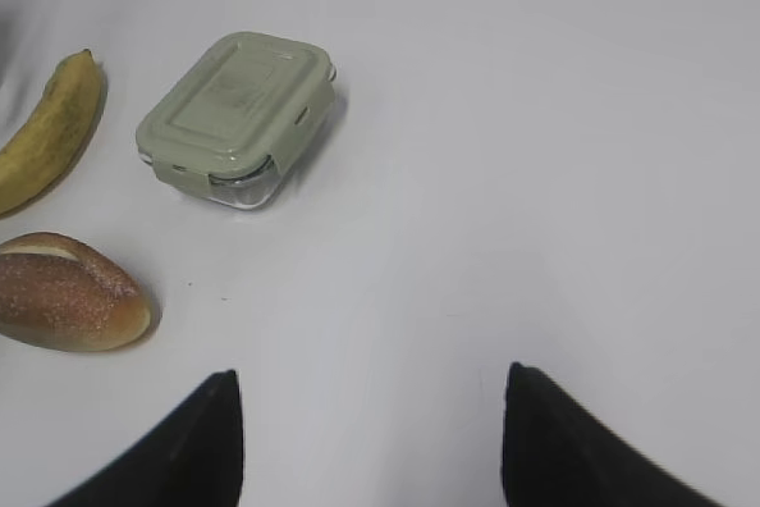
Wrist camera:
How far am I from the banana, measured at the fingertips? About 44.6 centimetres.
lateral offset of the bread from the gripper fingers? 17.8 centimetres left.
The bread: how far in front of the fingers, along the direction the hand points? About 22.7 centimetres along the axis.
